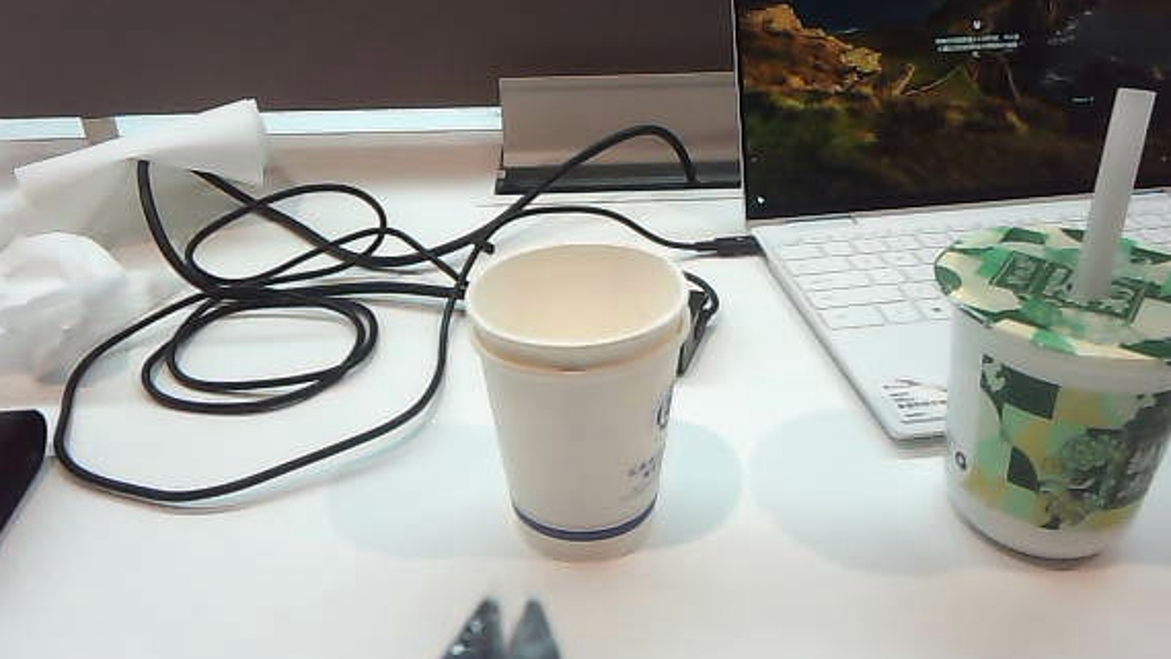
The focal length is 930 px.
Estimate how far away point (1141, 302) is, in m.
0.29
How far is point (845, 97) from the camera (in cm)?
56.2
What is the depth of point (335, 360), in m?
0.45
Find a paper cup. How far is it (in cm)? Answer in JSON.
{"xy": [578, 395], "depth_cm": 28.4}
